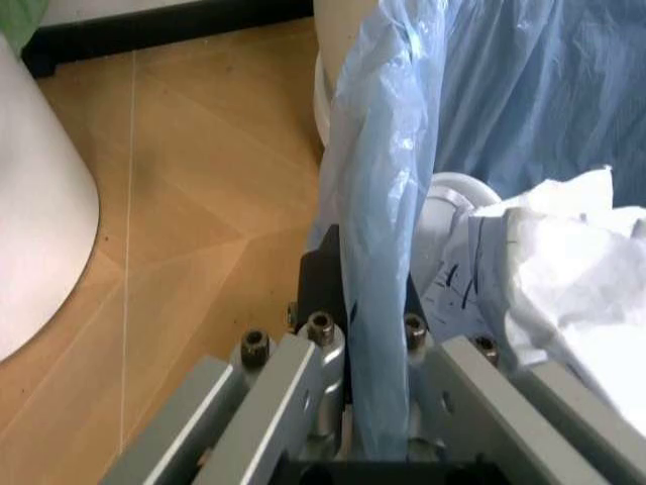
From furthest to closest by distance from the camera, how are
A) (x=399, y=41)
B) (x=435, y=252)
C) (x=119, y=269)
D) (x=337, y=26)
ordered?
1. (x=119, y=269)
2. (x=337, y=26)
3. (x=435, y=252)
4. (x=399, y=41)

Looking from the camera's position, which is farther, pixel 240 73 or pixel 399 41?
pixel 240 73

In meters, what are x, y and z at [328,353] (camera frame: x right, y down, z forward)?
(0.002, 0.022, 0.090)

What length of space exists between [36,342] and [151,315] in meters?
0.166

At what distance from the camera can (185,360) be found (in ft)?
1.580

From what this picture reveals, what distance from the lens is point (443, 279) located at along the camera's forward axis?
170 millimetres

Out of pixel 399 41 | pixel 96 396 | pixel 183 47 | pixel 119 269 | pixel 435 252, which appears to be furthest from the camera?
pixel 183 47

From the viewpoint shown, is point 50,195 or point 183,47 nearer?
point 50,195

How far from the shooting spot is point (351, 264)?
95 mm

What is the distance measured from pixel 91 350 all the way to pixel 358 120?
0.543m

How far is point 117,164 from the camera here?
2.018 feet

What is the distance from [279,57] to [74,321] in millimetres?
552

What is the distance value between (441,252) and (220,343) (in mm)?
397

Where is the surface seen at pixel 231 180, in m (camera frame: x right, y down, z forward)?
(-0.166, -0.088, 0.608)

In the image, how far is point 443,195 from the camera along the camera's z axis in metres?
0.185

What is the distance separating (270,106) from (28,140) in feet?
1.294

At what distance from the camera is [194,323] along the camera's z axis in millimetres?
503

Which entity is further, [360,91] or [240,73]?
[240,73]

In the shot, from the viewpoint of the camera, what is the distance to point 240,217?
577 millimetres

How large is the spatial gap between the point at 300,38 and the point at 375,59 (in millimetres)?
738

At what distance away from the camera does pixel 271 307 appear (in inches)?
20.26

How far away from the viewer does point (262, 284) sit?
530 mm

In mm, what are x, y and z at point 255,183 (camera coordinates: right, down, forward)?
(-120, -84, 606)
